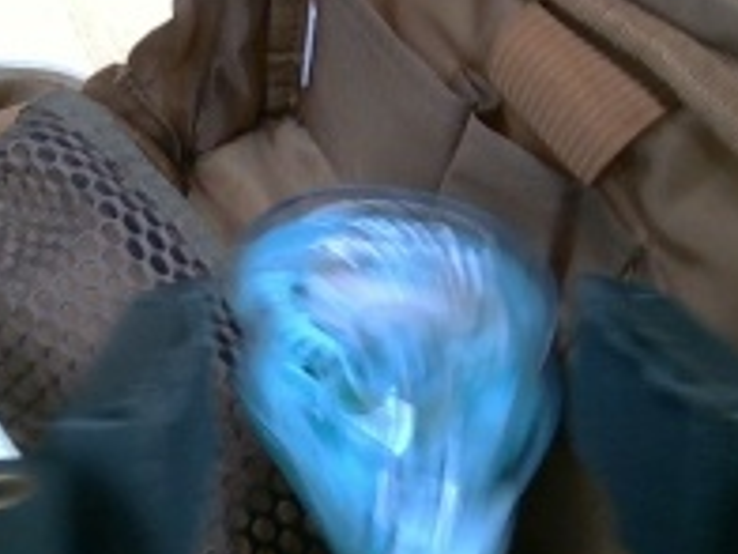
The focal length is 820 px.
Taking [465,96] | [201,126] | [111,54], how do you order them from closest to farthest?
[465,96], [201,126], [111,54]

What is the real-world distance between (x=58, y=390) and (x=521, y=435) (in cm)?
6.7

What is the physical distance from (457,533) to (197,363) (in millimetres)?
31

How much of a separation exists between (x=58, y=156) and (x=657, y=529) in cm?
11.0

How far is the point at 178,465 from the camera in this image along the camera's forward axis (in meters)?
0.073

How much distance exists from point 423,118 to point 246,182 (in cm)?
6.3

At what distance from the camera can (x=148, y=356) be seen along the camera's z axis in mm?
81

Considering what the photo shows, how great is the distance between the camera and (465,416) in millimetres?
84

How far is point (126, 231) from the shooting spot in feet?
0.436

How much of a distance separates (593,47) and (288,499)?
73 millimetres

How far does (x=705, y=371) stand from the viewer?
7.5 cm

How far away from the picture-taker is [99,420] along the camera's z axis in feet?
0.227

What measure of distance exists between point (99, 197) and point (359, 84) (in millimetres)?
59

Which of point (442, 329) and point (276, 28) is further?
point (276, 28)

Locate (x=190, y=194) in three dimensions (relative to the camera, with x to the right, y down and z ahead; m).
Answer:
(-0.045, -0.021, 0.201)

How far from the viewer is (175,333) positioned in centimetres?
8.5

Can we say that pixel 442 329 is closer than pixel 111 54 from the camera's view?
Yes

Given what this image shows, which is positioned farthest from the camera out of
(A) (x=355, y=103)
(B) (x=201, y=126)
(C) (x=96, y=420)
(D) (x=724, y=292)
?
(B) (x=201, y=126)

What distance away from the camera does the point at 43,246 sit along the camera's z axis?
128 mm

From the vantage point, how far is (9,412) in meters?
0.108

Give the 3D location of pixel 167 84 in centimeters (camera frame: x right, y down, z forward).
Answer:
(-4.3, -4.1, 17.4)

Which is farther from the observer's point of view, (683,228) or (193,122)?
(193,122)

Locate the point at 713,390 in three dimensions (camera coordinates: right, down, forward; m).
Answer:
(0.029, 0.010, 0.072)
